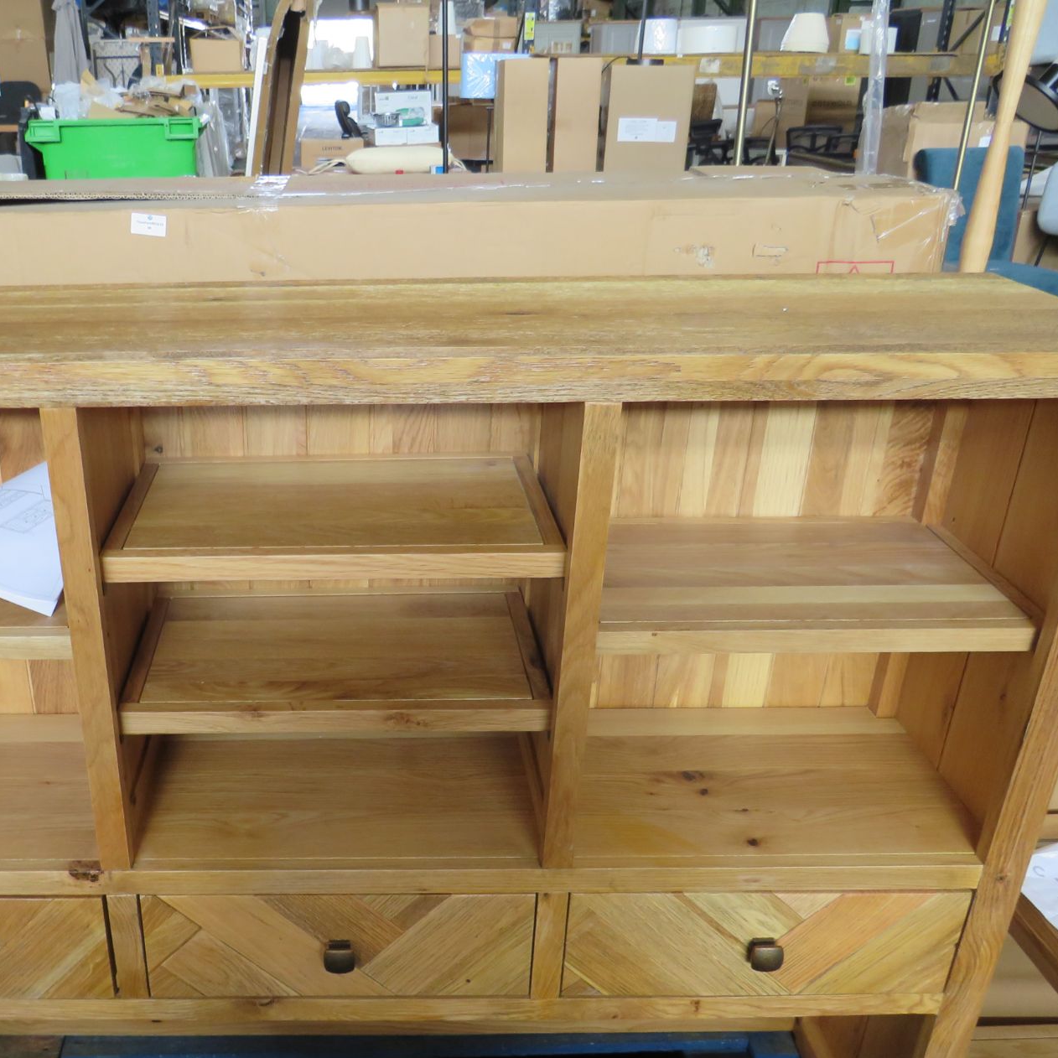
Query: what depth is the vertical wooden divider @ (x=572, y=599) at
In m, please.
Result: 1.24
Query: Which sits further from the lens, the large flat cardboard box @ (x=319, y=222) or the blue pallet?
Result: blue pallet
